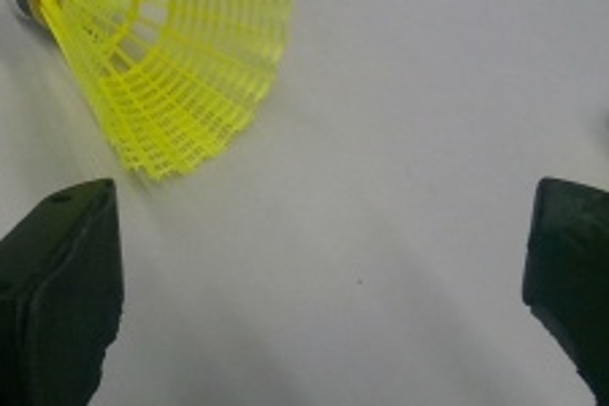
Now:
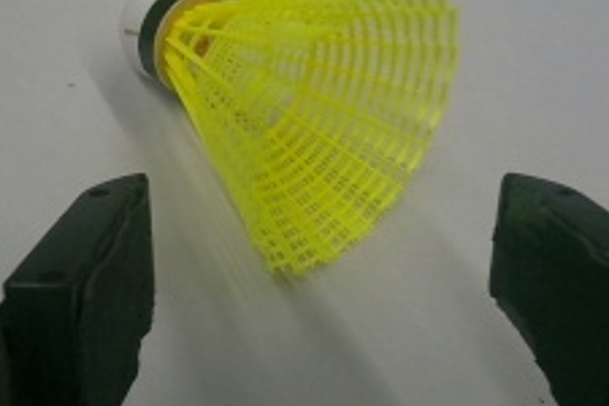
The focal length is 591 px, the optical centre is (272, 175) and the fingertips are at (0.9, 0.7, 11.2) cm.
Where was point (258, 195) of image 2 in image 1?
[123, 118]
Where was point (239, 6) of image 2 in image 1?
out of view
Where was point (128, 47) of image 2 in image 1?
out of view
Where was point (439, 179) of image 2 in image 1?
[283, 107]
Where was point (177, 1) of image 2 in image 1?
out of view
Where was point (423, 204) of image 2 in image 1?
[269, 129]
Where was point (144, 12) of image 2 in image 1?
out of view
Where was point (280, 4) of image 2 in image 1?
out of view
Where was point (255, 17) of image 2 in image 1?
out of view
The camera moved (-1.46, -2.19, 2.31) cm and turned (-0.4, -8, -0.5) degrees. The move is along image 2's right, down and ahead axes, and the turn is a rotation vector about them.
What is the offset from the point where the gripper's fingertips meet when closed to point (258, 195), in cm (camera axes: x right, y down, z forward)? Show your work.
In image 1: (123, 118)
Lens distortion: small
Corrected for the turn = (123, 118) rotated by (0.4, 8, 0.5) degrees = (209, 114)
Shift in y = 114 − 195 = -81 px
Pixels from centre = 114 − 175 = -61 px
Depth = (focal length × move down − pixels from centre × move ahead) ÷ shift = (591 × (-2.19) − (-61) × 2.31) ÷ (-81) = (-1294.29 − (-140.91)) ÷ (-81) = -1153.38 ÷ (-81) = 14.2 cm
Right of the camera = (x − centre x) × depth ÷ focal length = (258 − 272) × 14.2 ÷ 591 = -0.3 cm
Down from the camera = (y − centre y) × depth ÷ focal length = (195 − 175) × 14.2 ÷ 591 = 0.5 cm
Offset = (right, down, depth) − fingertips = (-0.3, 0.5, 14.2) − (0.9, 0.7, 11.2) = (-1.2, -0.2, 3.0) cm
If I closed now, would that point be between the fingertips? no
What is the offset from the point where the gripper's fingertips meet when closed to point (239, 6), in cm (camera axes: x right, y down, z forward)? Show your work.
In image 1: out of view, so can't triangulate
Depth ≈ 13.1 cm
Right of the camera = (x − centre x) × depth ÷ focal length = (239 − 272) × 13.1 ÷ 591 = -0.7 cm
Down from the camera = (y − centre y) × depth ÷ focal length = (6 − 175) × 13.1 ÷ 591 = -3.7 cm
Offset = (right, down, depth) − fingertips = (-0.7, -3.7, 13.1) − (0.9, 0.7, 11.2) = (-1.6, -4.4, 1.9) cm
If I closed now, would that point be between the fingertips? no
